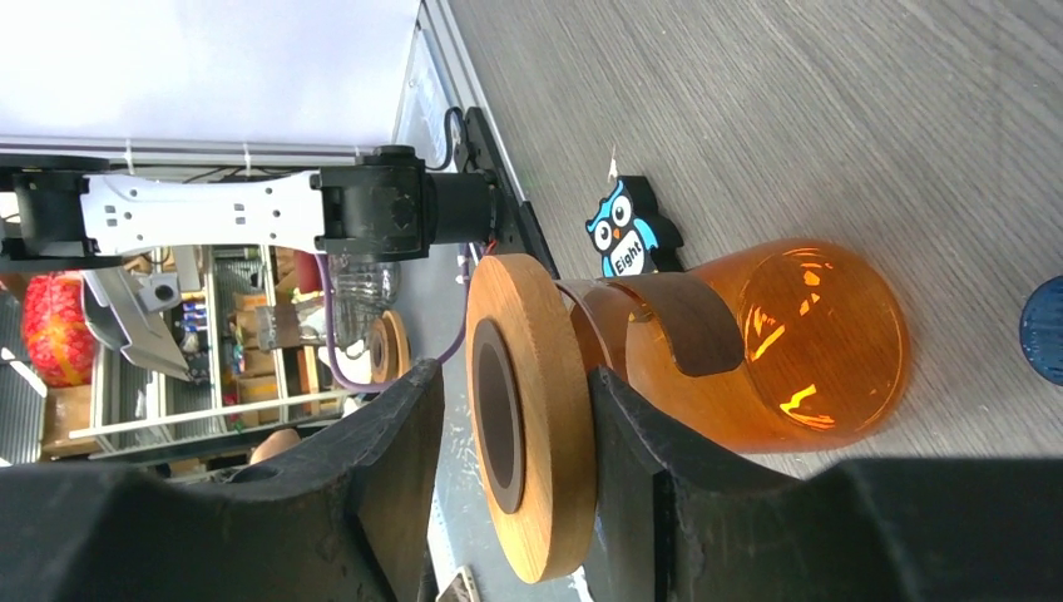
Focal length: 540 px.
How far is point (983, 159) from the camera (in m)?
0.17
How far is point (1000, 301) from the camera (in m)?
0.17
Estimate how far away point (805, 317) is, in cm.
18.3
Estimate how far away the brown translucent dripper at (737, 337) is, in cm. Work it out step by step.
True size ≈ 6.8 cm
Endpoints: (723, 259), (759, 451)
Size in pixels = √((759 - 723)² + (451 - 259)²) = 195 px
Depth = focal length × true size / size in pixels = 540 × 6.8 / 195 = 18.8 cm
